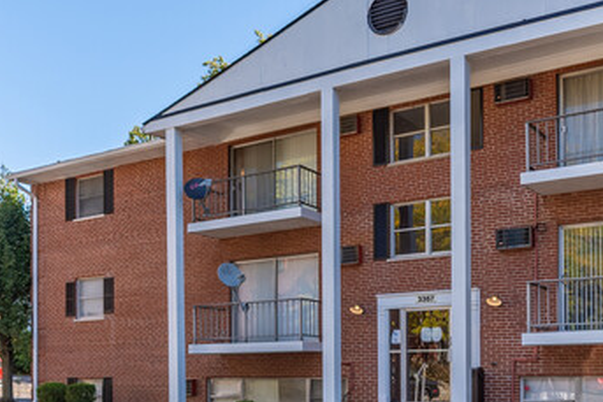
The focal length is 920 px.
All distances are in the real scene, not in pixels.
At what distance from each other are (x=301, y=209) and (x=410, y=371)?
391cm

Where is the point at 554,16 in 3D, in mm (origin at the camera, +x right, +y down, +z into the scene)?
(4219, -3076, 15214)

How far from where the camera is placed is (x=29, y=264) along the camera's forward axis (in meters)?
25.1

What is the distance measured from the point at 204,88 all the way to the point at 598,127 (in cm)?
854

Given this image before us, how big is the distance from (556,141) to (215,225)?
770cm

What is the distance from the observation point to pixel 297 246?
2034 centimetres

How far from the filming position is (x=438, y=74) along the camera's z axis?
1747 centimetres

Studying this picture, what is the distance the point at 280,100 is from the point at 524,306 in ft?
20.8

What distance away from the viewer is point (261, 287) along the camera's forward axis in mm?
21115

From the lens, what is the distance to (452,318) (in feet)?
51.8

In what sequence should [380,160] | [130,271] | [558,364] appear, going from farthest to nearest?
[130,271]
[380,160]
[558,364]

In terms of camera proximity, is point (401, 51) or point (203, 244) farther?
point (203, 244)

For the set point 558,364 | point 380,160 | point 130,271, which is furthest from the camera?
point 130,271

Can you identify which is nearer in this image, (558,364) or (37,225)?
(558,364)

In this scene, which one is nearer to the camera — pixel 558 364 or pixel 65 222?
pixel 558 364

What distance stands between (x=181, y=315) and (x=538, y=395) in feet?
25.5

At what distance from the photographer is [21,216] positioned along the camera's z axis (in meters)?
25.4

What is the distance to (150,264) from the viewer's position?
22730 millimetres

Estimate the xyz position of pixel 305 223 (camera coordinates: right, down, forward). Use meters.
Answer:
(0.08, 0.48, 19.77)

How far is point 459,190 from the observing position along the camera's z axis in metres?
16.0

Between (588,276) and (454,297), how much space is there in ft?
7.66

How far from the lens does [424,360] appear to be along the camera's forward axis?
59.5 feet

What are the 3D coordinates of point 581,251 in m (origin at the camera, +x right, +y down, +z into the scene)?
(4.98, 0.91, 16.42)
